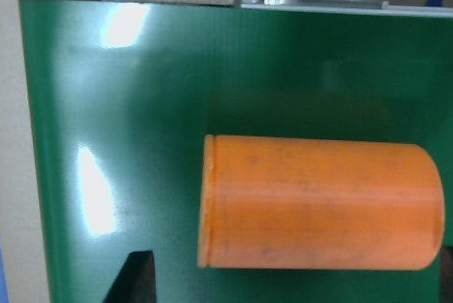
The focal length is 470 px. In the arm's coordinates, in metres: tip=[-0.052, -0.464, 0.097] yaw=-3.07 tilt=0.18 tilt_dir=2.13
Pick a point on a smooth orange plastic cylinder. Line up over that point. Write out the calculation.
Smooth orange plastic cylinder: pixel (288, 202)
Where the gripper would land: (293, 258)
Gap right in the picture: about -0.001 m
Gap up in the picture: about 0.021 m
Picture right, in the arm's axes = (cos(yaw), sin(yaw)) = (cos(-3.07), sin(-3.07)) = (-0.997, -0.072)
Picture up, in the arm's axes = (-sin(yaw), cos(yaw)) = (0.072, -0.997)
Move = gap right * picture right + gap up * picture up = -0.001 * (-0.997, -0.072) + 0.021 * (0.072, -0.997) = (0.003, -0.021) m
Goal = tip + move = (-0.052, -0.464) + (0.003, -0.021) = (-0.049, -0.485) m
Distance to move = sqrt(0.003^2 + (-0.021)^2) = 0.021 m
Already lined up (within 0.02 m)? 0.021 >= 0.02, so no
